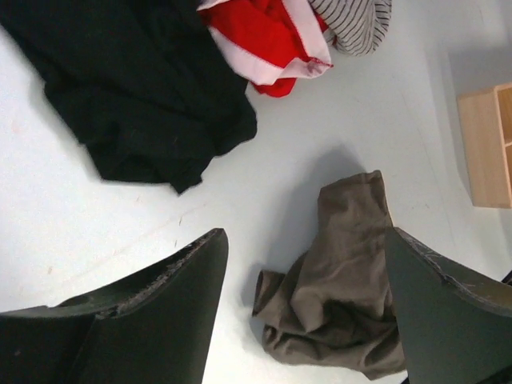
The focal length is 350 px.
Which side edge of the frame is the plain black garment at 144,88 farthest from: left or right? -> right
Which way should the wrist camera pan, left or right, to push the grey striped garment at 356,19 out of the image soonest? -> left
